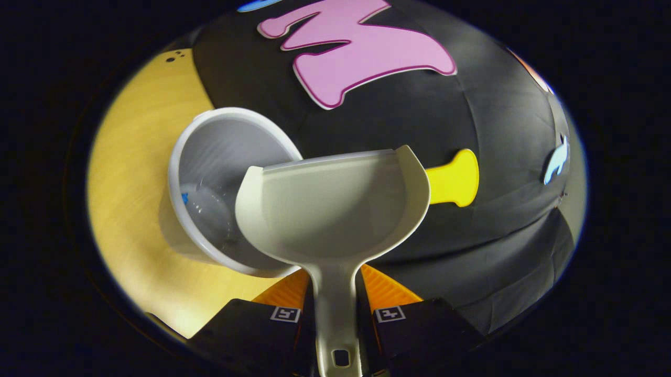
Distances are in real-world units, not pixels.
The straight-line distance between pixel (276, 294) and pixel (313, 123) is 14.6 inches.
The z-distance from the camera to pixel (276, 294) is 3.4 inches.
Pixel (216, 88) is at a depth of 12.5 inches.
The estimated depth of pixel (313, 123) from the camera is 14.0 inches.
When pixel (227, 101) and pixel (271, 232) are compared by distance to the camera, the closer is pixel (271, 232).
